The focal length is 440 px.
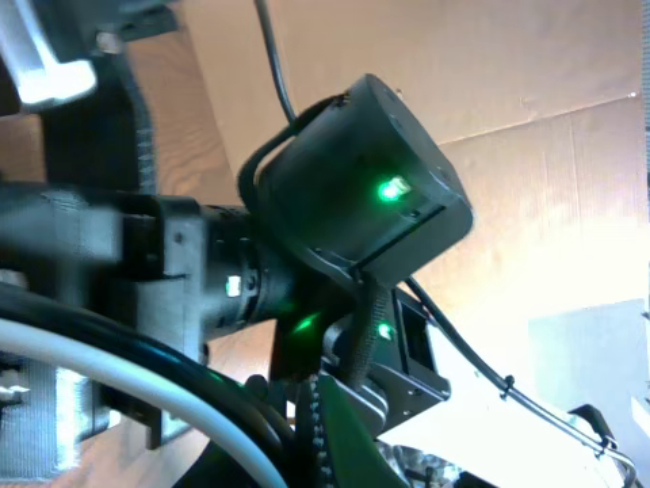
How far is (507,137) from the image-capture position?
0.849 metres

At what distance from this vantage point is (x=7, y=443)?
3.32 inches

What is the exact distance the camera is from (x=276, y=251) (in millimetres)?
174

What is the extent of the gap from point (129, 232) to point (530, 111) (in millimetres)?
876

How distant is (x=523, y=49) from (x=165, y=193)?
0.661 m

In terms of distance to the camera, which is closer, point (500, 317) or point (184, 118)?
point (184, 118)

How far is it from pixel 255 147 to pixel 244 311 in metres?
0.770

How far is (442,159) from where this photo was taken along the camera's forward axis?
186 millimetres

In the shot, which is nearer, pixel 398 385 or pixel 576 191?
pixel 398 385

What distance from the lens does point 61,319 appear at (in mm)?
59

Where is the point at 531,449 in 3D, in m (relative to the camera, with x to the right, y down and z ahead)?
(0.110, 0.110, 0.243)

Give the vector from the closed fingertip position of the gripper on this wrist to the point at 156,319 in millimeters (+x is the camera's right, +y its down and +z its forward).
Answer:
(-33, -16, 8)

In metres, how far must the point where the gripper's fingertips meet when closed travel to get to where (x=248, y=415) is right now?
0.024

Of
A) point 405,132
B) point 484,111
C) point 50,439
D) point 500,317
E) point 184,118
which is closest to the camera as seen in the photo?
point 50,439

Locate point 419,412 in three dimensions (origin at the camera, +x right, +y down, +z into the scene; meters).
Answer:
(0.041, 0.075, 0.198)

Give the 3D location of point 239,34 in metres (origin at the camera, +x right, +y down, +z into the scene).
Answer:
(-0.166, -0.400, 0.828)

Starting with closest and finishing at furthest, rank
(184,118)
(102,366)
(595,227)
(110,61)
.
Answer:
1. (102,366)
2. (110,61)
3. (184,118)
4. (595,227)

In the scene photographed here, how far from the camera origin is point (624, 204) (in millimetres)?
876

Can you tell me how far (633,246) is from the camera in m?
0.901

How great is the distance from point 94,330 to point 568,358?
1.108 meters

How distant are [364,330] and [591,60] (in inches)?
33.30

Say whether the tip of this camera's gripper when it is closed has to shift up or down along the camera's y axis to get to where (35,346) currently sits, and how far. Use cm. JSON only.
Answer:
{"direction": "up", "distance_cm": 2.0}

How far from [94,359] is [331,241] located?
0.356 feet

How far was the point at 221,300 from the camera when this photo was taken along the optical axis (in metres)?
0.149

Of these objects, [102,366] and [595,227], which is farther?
[595,227]

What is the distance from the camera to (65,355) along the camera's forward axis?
0.058 meters

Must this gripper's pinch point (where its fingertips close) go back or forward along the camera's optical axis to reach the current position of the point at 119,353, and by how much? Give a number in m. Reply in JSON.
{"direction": "back", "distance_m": 0.033}
